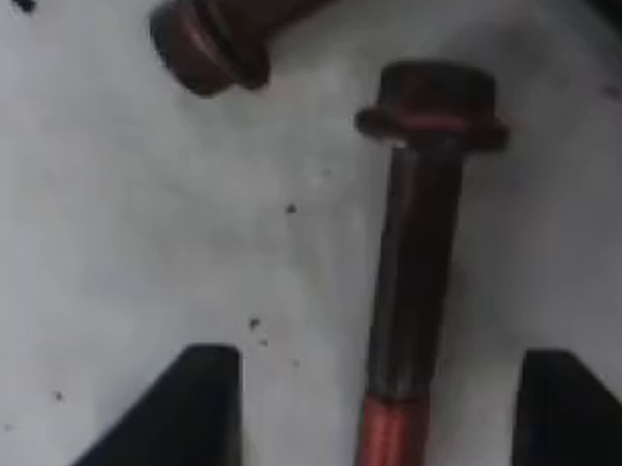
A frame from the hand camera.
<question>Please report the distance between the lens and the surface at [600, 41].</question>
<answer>137 millimeters</answer>
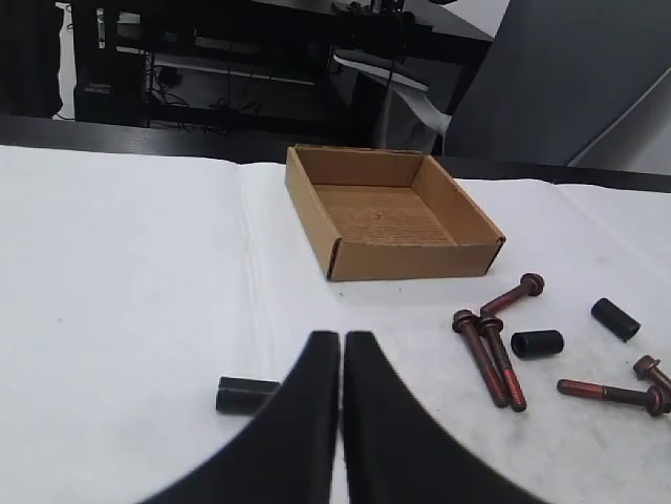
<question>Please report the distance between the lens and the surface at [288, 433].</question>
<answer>75 millimeters</answer>
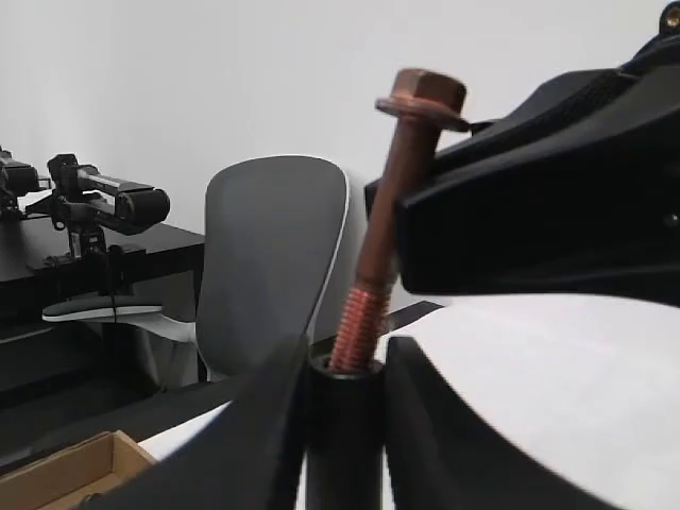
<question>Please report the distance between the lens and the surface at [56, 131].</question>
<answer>2241 millimeters</answer>
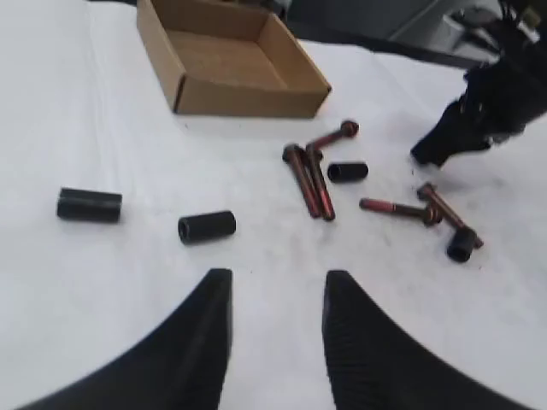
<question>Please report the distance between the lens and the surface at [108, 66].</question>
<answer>369 millimeters</answer>
